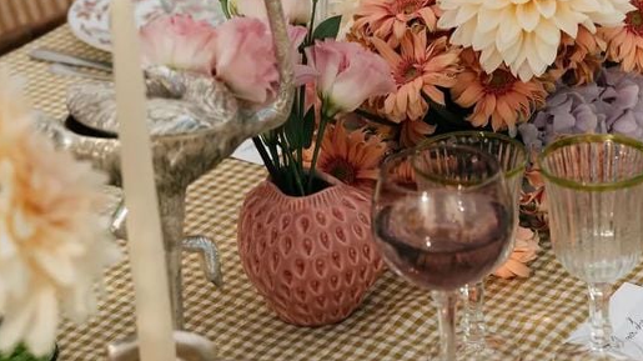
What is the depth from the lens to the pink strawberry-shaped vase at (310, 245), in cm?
118.9
